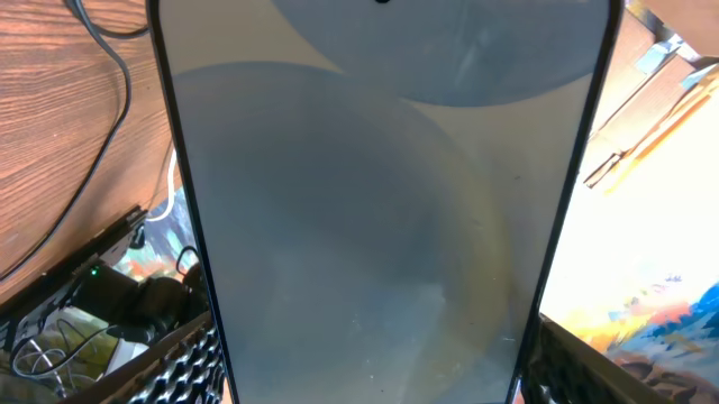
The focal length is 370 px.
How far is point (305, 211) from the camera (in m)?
0.072
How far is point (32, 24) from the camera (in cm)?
24.1
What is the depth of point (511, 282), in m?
0.077
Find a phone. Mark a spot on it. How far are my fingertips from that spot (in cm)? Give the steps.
Where the fingertips would meet: pixel (356, 332), depth ≈ 9.5 cm
Phone: pixel (382, 225), depth ≈ 7.3 cm
Ahead = object depth − fingertip depth = 7.3 − 9.5 = -2.2 cm
Right of the fingertips ≈ 0.5 cm
Down from the fingertips ≈ -2.9 cm
Total distance = √(ahead² + right² + down²) = √((-2.2)² + 0.5² + (-2.9)²) = 3.7 cm
